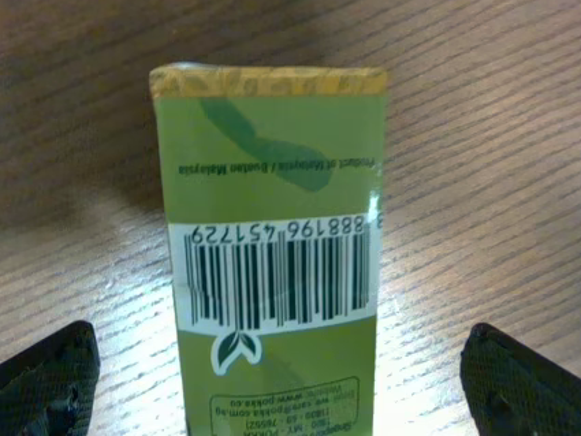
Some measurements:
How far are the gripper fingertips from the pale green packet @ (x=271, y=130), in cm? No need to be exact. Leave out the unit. 5
